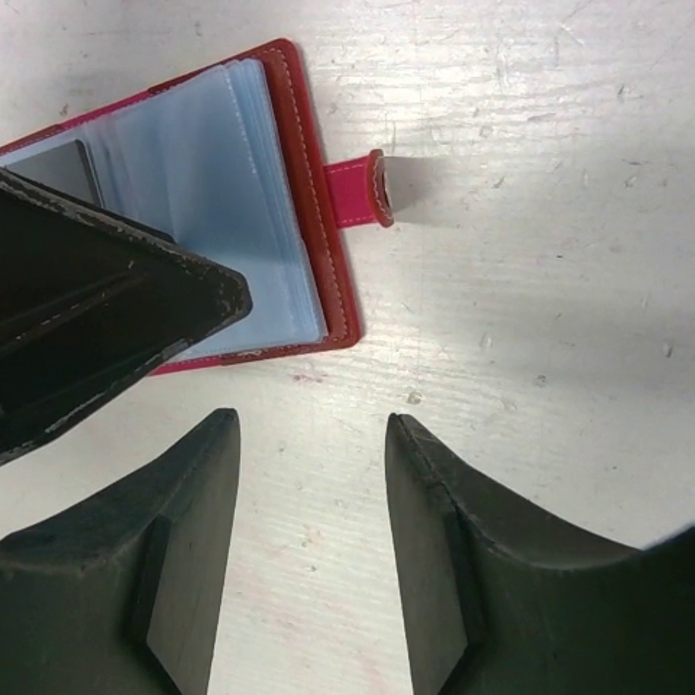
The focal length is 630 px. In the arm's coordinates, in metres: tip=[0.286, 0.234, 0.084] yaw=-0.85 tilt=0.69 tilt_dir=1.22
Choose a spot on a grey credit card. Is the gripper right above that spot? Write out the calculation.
Grey credit card: at (60, 167)
Spot straight below the gripper: (395, 340)
Gap right in the image ≈ -0.133 m
Gap up in the image ≈ 0.058 m
Image right, in the arm's axes = (cos(yaw), sin(yaw)) = (cos(-0.85), sin(-0.85)) = (0.660, -0.751)
Image up, in the arm's axes = (-sin(yaw), cos(yaw)) = (0.751, 0.660)
Move = gap right · image right + gap up · image up = -0.133 · (0.660, -0.751) + 0.058 · (0.751, 0.660) = (-0.044, 0.138) m
New position = tip + move = (0.286, 0.234) + (-0.044, 0.138) = (0.242, 0.372) m
Distance to move = √((-0.044)² + 0.138²) = 0.145 m
Lined up (within 0.02 m)? 0.145 ≥ 0.02, so no
